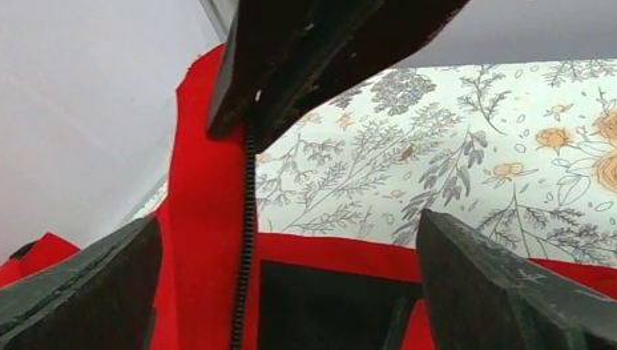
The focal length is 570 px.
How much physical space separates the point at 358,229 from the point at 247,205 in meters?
0.194

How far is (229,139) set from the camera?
177 millimetres

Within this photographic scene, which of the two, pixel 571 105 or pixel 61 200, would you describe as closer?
pixel 571 105

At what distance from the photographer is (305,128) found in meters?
0.481

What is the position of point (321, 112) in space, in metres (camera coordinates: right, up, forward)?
(0.011, 0.054, 0.491)

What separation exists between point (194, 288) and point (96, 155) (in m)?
0.355

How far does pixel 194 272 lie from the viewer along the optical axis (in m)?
0.173

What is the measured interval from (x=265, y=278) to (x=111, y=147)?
22.5cm

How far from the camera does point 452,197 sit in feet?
1.151

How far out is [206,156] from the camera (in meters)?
0.177

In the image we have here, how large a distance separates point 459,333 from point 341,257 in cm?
23.7

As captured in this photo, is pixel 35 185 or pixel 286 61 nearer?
pixel 286 61

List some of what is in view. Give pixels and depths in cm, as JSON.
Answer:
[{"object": "zipper teeth", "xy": [245, 269], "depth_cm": 17.5}]

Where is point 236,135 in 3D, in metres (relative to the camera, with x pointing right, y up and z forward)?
(-0.022, 0.012, 0.176)

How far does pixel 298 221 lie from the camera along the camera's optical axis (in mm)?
390

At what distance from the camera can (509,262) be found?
0.108m

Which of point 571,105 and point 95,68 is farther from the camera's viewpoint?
point 95,68

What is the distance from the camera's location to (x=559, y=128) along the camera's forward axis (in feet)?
1.181
